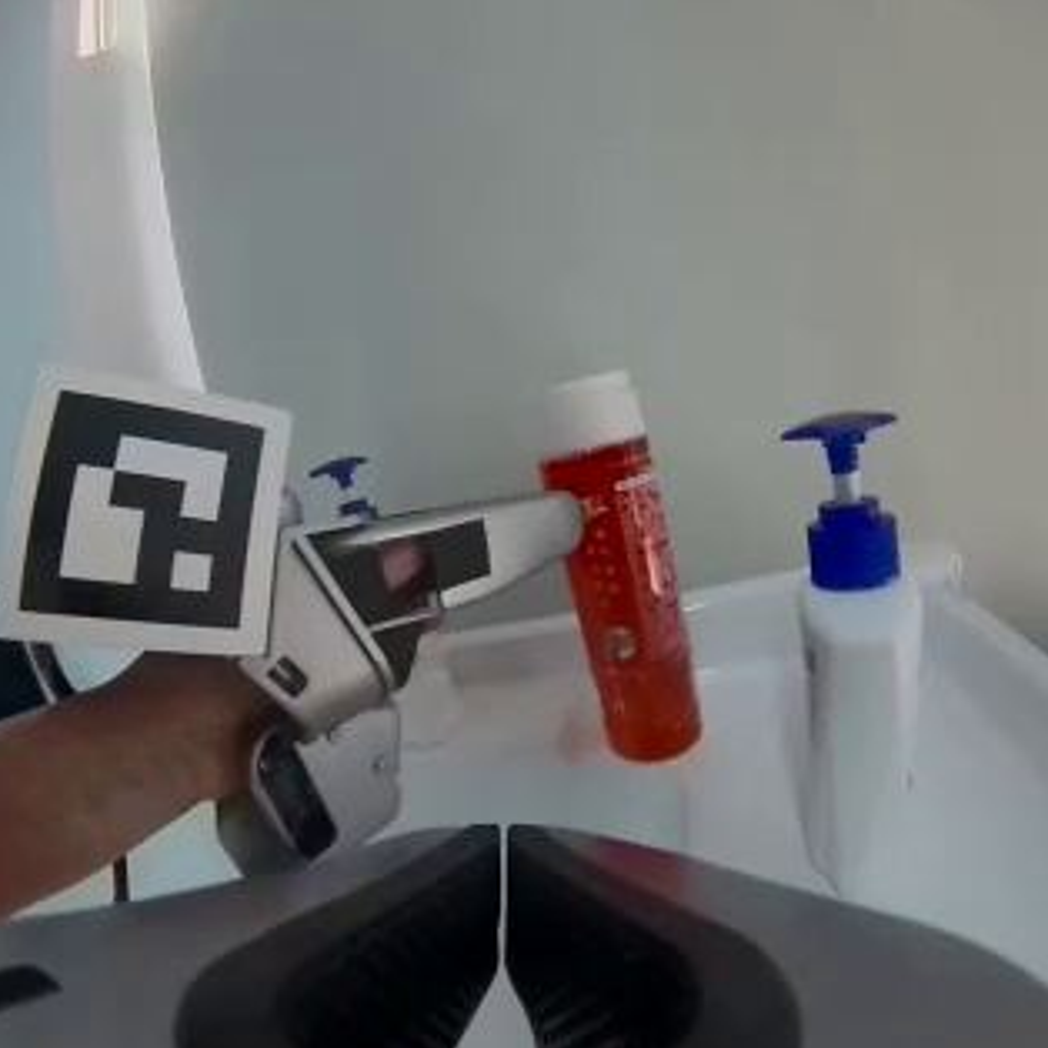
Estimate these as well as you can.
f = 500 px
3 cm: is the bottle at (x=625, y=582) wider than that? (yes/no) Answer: Yes
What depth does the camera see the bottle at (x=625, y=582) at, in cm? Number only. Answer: 24.1
